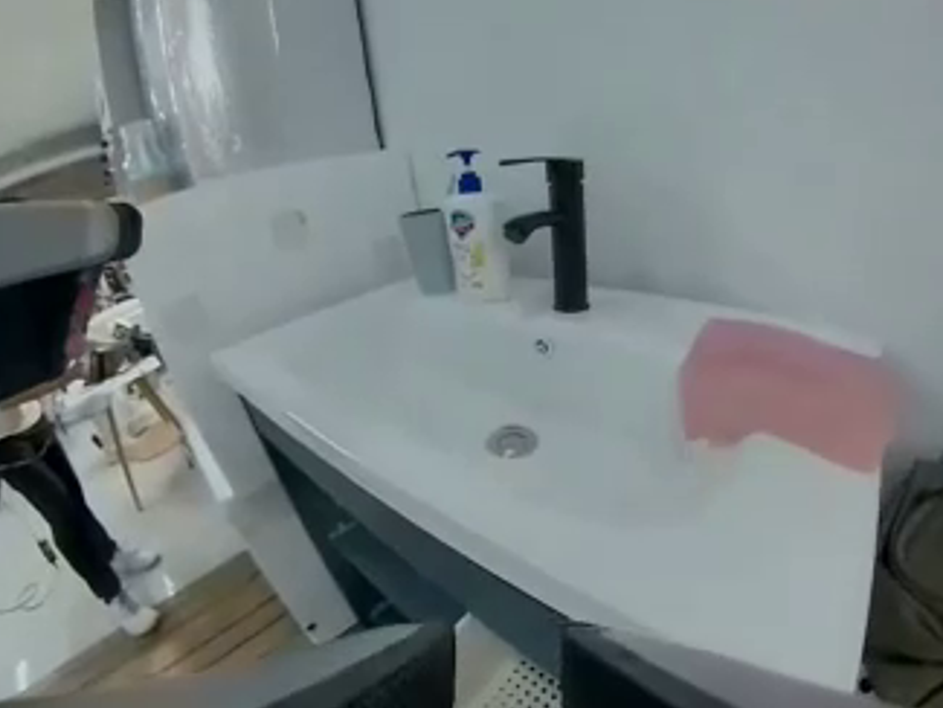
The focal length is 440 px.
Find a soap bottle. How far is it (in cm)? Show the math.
Pixel: (483, 262)
Opposite edges: (460, 153), (487, 299)
Span in pixels = sqrt((487 - 460)**2 + (299 - 153)**2) = 148 px
Physical span ~ 20.4 cm
Depth = focal length * physical span / span in pixels = 440 * 20.4 / 148 = 60.6 cm
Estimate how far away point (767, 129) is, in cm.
38.1
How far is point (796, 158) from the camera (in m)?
0.375
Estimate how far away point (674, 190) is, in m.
0.483
